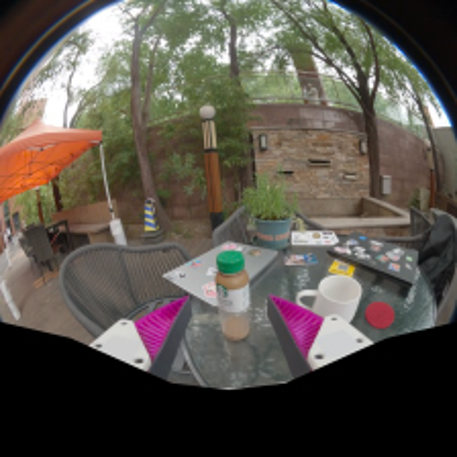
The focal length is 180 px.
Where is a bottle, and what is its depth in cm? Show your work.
Position in the image: (231, 280)
Opposite edges: (218, 297), (247, 294)
Apparent span = √((247 − 218)² + (297 − 294)²) = 29 px
Actual span ≈ 4.3 cm
Depth = focal length × actual span ÷ apparent span = 180 × 4.3 ÷ 29 = 26.7 cm
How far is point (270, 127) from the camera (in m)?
3.128
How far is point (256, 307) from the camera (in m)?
0.381
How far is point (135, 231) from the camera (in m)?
3.614
